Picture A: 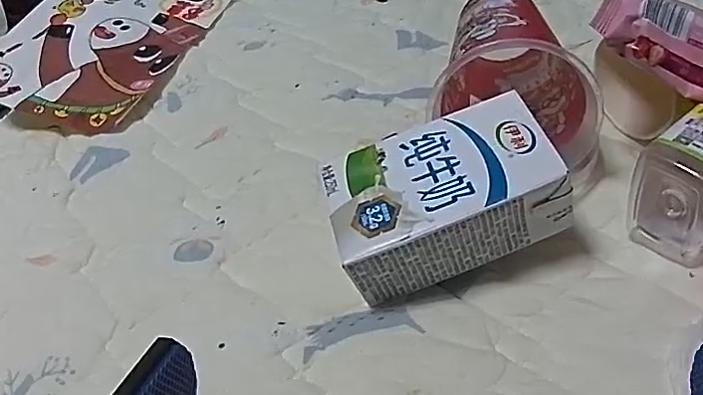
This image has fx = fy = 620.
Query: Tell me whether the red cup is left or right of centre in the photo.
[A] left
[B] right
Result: [B]
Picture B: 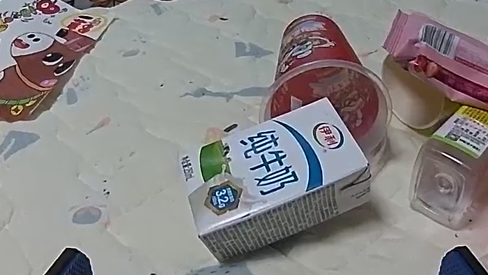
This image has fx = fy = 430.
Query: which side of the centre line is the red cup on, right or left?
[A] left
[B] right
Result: [B]
